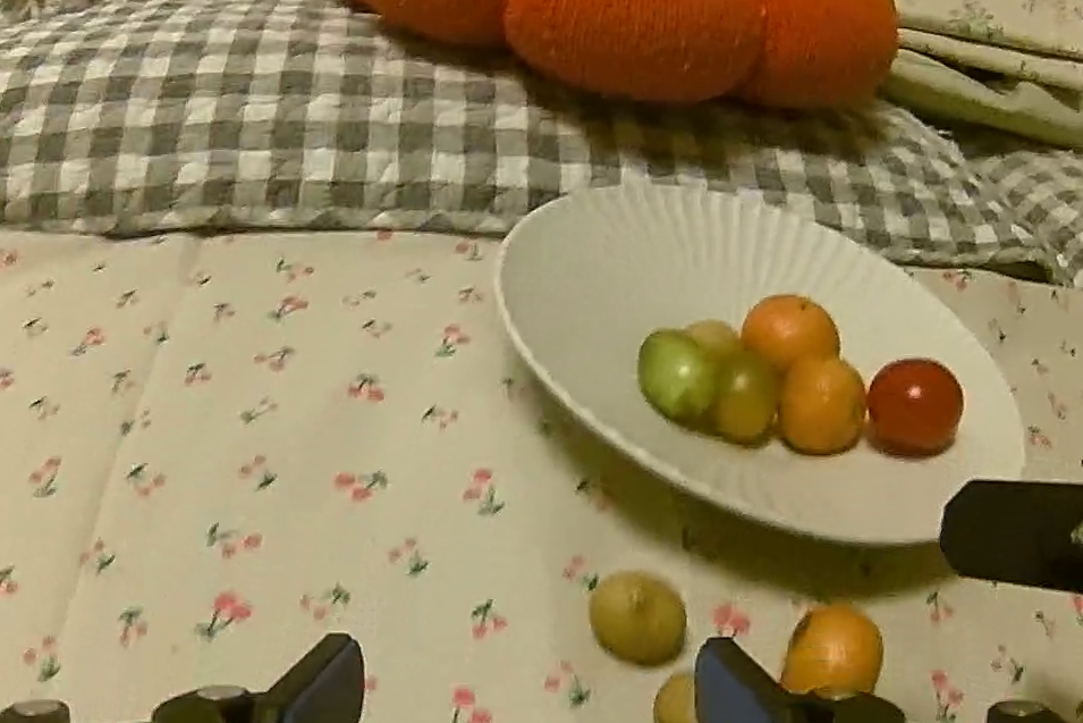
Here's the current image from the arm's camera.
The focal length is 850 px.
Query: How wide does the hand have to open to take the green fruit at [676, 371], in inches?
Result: 1.1
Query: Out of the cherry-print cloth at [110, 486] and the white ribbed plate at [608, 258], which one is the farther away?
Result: white ribbed plate
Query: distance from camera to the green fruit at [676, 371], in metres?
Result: 0.277
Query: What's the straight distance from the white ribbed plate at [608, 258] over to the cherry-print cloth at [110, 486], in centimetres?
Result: 20.8
